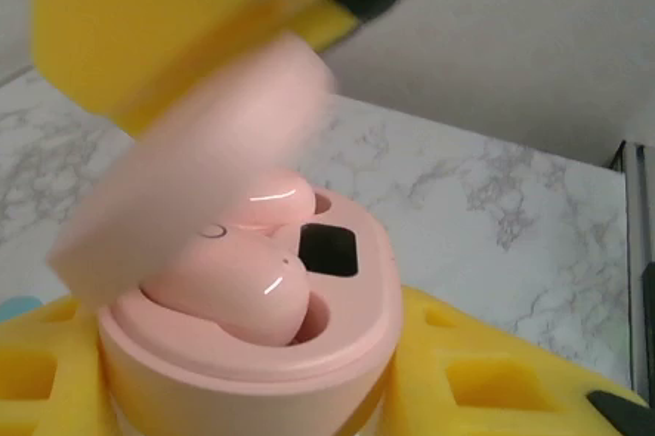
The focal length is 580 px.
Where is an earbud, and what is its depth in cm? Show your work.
Location: (235, 280)
Edge pixels: (179, 256), (307, 310)
Size in the image = sqrt((307 - 179)^2 + (310 - 256)^2) = 139 px
Physical size ≈ 1.7 cm
Depth = focal length * physical size / size in the image = 580 * 1.7 / 139 = 7.1 cm
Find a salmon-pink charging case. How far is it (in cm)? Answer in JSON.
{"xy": [232, 405], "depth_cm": 6.1}
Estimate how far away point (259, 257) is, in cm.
7.0
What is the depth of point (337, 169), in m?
0.614
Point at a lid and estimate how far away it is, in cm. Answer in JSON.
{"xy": [249, 117], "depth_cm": 6.3}
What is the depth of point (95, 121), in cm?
67.3
